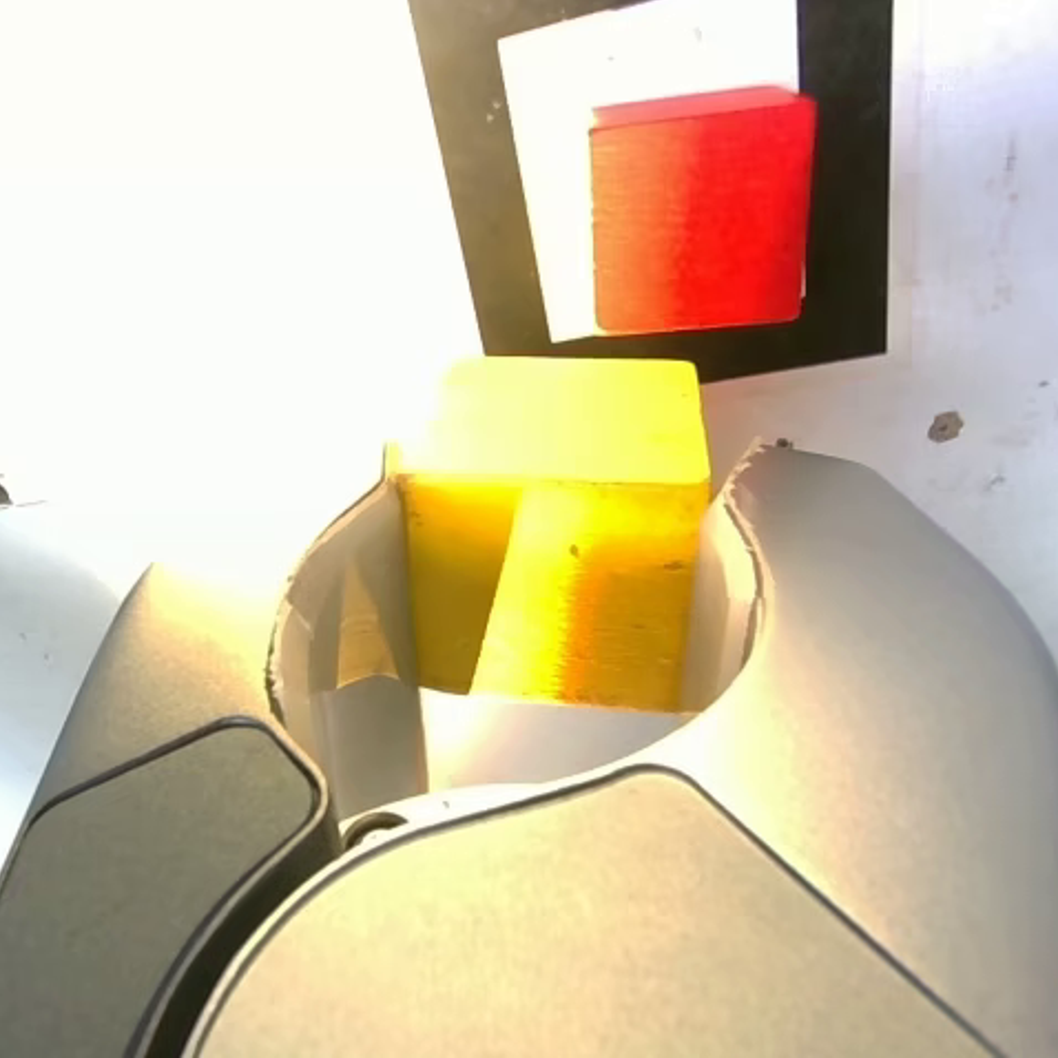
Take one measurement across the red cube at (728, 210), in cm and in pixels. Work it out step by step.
Actual size: about 4.0 cm
Endpoints: (591, 214), (808, 208)
Apparent size = sqrt((808 - 591)^2 + (214 - 208)^2) = 217 px
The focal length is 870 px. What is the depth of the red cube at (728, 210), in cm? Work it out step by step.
Distance from the camera = focal length * actual size / apparent size = 870 * 4.0 / 217 = 16.0 cm
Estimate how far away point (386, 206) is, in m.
0.212
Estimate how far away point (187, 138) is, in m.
0.211
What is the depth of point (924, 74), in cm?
18.0
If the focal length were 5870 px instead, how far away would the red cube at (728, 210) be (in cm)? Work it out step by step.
Distance from the camera = focal length * actual size / apparent size = 5870 * 4.0 / 217 = 108.2 cm
